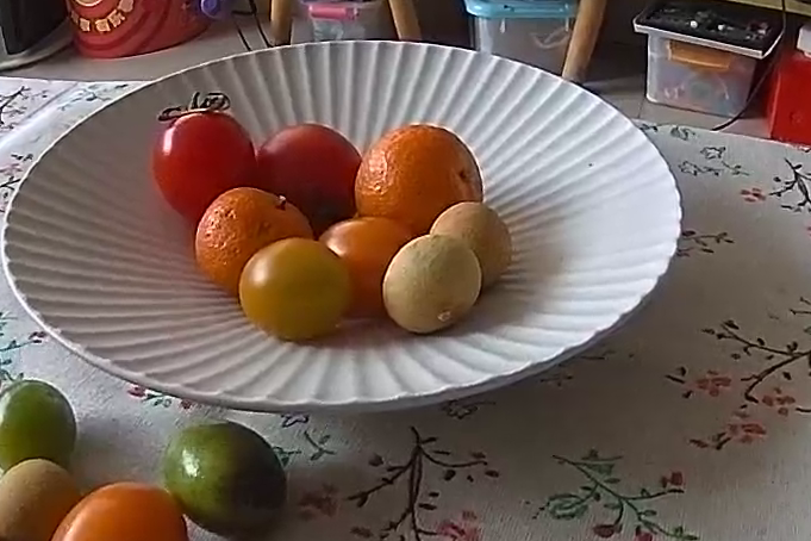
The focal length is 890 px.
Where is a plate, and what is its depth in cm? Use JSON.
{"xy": [98, 257], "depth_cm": 25.9}
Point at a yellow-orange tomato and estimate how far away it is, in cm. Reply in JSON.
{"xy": [131, 527], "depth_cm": 18.9}
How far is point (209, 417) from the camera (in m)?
0.24
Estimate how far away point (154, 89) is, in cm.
31.9
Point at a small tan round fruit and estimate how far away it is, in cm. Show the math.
Pixel: (429, 285)
Opposite edges: (393, 320), (468, 245)
Apparent size = sqrt((468 - 393)**2 + (320 - 245)**2) = 106 px
Real size ~ 2.8 cm
Depth = focal length * real size / apparent size = 890 * 2.8 / 106 = 23.5 cm
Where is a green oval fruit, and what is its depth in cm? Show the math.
Pixel: (224, 473)
Opposite edges: (162, 478), (286, 478)
Apparent size = 286 - 162 = 124 px
Real size ~ 3.0 cm
Depth = focal length * real size / apparent size = 890 * 3.0 / 124 = 21.5 cm
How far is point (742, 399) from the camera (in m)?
0.24
